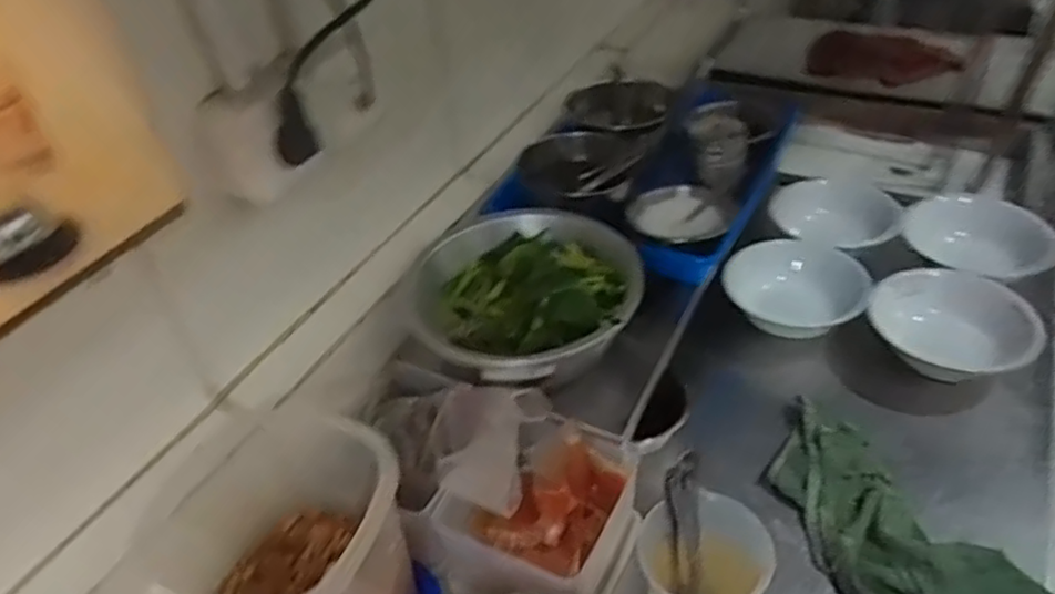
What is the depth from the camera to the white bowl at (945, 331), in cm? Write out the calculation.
Opposite edges: (869, 322), (1044, 323)
Actual size across the line of sight: about 18.8 cm
Size in the image = sqrt((1044 - 869)^2 + (323 - 322)^2) = 175 px
Focal length: about 770 px
Distance = focal length * actual size / size in the image = 770 * 18.8 / 175 = 82.7 cm
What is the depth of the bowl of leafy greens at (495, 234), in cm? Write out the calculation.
Opposite edges: (405, 293), (644, 293)
Actual size across the line of sight: about 22.9 cm
Size in the image = 644 - 405 = 239 px
Distance = focal length * actual size / size in the image = 770 * 22.9 / 239 = 73.8 cm
